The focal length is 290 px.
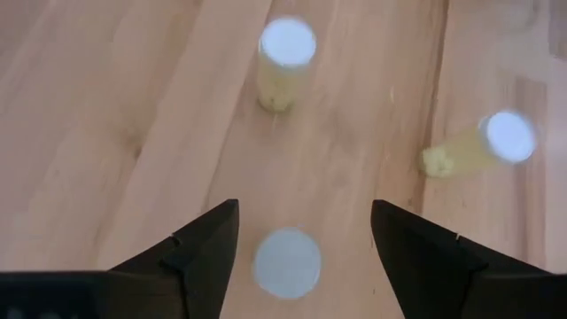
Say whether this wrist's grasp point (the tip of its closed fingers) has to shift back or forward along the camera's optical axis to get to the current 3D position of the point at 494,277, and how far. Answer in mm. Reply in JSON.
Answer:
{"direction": "back", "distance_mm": 55}

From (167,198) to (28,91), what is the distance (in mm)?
114

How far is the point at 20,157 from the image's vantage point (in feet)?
0.565

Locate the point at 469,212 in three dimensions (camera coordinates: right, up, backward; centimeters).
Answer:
(13.1, -3.6, -19.9)

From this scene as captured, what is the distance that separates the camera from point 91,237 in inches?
6.55

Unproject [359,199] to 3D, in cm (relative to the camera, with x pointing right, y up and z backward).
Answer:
(5.2, -2.6, -19.2)

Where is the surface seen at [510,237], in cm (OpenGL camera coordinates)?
(16.1, -5.3, -19.9)

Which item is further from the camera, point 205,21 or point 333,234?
point 205,21

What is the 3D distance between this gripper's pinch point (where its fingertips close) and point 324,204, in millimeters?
82

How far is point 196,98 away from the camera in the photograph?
19.6 centimetres

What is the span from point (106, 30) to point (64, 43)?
28 mm

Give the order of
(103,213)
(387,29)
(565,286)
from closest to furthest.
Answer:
1. (565,286)
2. (103,213)
3. (387,29)

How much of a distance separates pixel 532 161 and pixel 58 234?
327 millimetres

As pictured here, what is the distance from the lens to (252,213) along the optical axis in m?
0.181

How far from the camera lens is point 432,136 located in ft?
0.691

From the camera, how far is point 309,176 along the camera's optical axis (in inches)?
7.55

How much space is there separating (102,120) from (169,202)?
0.230ft

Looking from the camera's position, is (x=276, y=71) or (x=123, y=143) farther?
(x=123, y=143)

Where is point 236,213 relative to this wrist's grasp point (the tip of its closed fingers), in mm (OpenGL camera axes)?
(-26, 1, 11)

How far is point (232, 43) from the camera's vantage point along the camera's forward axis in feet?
0.687

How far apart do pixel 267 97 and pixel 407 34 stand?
5.34 inches

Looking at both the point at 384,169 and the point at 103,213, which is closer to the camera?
the point at 103,213

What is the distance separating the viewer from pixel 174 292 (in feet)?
0.182

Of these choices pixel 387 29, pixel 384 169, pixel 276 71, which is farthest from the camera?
pixel 387 29

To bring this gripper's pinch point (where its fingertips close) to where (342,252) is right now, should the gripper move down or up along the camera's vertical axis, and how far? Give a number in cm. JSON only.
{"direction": "down", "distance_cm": 4.0}

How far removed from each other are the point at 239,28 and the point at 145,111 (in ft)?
0.299

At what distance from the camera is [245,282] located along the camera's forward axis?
17.1cm
